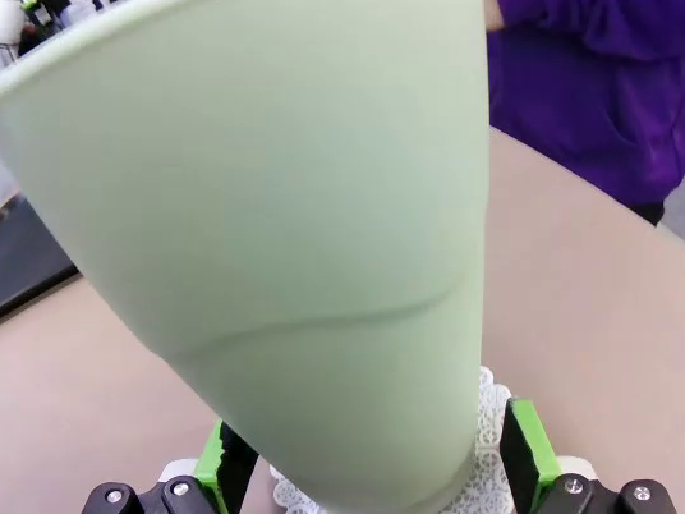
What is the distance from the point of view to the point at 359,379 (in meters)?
0.077

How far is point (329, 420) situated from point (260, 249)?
1.57 inches

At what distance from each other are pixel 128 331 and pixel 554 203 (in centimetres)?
26.2

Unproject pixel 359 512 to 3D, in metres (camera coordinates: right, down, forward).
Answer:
(0.004, 0.076, 0.125)

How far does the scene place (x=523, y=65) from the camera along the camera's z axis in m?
0.462

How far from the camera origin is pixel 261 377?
7.7cm

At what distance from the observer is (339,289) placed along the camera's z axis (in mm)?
65

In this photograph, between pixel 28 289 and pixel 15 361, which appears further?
pixel 28 289

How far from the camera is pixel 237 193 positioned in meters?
0.056

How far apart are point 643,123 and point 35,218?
711 mm

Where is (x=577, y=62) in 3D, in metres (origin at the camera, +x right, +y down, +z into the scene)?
(0.243, -0.210, 0.418)

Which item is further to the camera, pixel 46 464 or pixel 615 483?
pixel 46 464

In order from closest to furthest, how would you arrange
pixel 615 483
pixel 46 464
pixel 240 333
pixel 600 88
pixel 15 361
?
pixel 240 333 → pixel 615 483 → pixel 46 464 → pixel 15 361 → pixel 600 88

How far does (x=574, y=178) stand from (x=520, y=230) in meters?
0.066

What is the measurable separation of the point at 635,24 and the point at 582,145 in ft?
0.528

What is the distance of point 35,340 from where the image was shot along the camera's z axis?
11.08 inches

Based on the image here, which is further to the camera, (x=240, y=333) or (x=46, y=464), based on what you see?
(x=46, y=464)

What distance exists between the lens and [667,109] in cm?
41.5

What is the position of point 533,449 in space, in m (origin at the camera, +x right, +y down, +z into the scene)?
(0.047, 0.047, 0.101)

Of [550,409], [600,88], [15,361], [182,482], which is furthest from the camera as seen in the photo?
[600,88]

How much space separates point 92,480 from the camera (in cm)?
17.9

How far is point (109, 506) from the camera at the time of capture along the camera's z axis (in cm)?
8.3

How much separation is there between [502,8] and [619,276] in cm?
32.3
